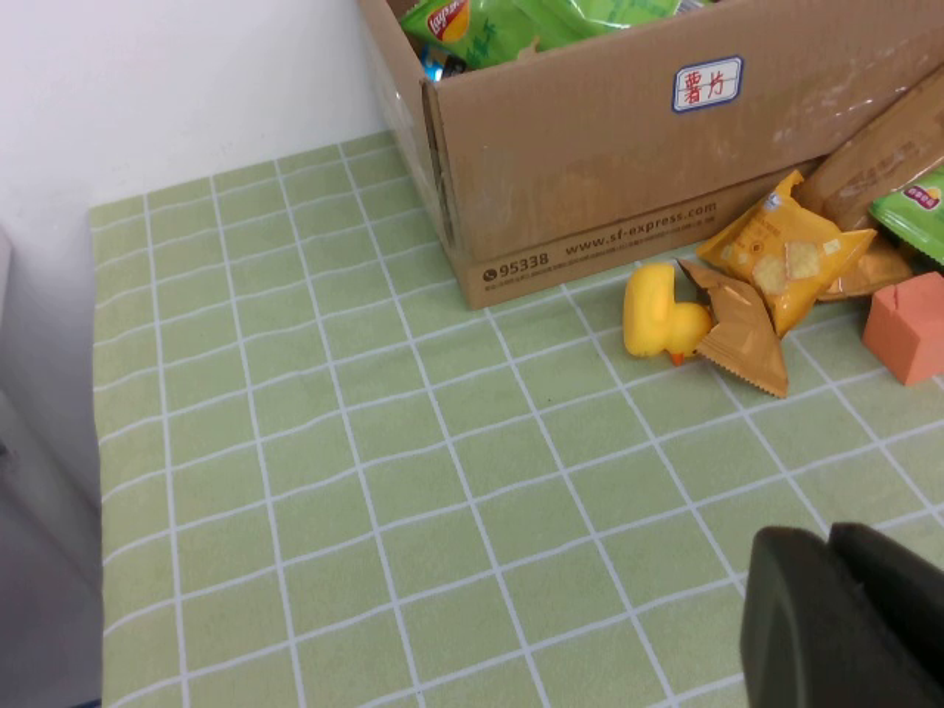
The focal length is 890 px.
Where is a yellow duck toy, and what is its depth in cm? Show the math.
Location: (660, 323)
Endpoints: (628, 282), (689, 356)
Size in pixels = √((689 - 628)² + (356 - 282)²) = 96 px
Real size ≈ 5.3 cm
Depth = focal length × real size / size in pixels = 890 × 5.3 / 96 = 49.1 cm
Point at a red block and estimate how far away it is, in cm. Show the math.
Location: (906, 317)
Endpoints: (903, 283), (903, 382)
Size in pixels = 382 - 283 = 99 px
Real size ≈ 5.0 cm
Depth = focal length × real size / size in pixels = 890 × 5.0 / 99 = 44.9 cm
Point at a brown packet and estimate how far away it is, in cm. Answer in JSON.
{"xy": [742, 342], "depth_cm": 45.6}
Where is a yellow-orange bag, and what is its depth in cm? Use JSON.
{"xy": [785, 250], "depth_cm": 47.8}
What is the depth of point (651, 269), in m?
0.488
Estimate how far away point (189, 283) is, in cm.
58.2
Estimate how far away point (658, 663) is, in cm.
37.3
